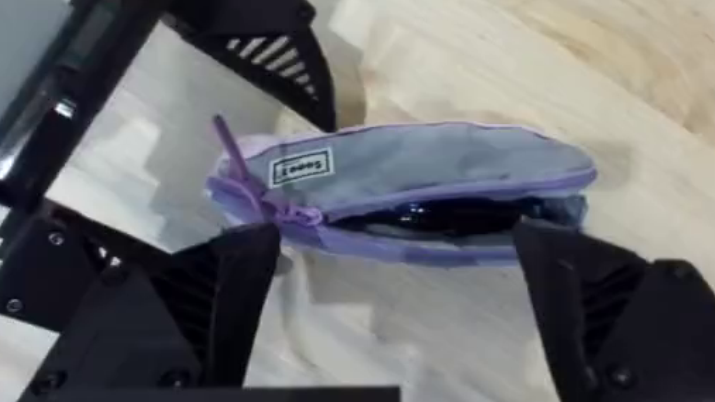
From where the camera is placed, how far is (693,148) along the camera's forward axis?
1.083 feet

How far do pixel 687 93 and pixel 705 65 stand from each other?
0.022m

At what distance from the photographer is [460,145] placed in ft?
0.900

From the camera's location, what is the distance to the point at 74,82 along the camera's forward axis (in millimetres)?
194

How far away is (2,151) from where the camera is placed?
0.188 meters

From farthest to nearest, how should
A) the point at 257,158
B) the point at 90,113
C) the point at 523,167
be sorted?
1. the point at 257,158
2. the point at 523,167
3. the point at 90,113

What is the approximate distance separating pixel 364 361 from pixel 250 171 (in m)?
0.157

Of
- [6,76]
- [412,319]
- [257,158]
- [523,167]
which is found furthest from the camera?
[412,319]

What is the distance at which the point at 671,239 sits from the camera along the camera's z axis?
337mm

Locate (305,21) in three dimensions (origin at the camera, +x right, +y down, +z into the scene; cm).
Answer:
(-2.3, -8.1, 23.5)

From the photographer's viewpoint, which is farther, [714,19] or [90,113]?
[714,19]

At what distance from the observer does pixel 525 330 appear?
1.152 feet

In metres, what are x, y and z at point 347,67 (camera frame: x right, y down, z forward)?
(-0.006, -0.090, 0.347)

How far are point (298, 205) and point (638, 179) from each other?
22.8 centimetres

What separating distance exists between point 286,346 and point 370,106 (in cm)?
17.7

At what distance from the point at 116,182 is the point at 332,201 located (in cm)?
18.2

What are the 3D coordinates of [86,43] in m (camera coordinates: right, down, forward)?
(-0.099, -0.058, 0.196)

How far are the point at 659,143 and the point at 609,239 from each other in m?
0.072

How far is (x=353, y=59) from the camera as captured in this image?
34.6 centimetres

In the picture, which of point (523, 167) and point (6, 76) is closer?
point (6, 76)

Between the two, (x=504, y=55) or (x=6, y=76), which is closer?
(x=6, y=76)

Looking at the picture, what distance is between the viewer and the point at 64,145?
19.6 cm

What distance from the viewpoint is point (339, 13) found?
0.344 m
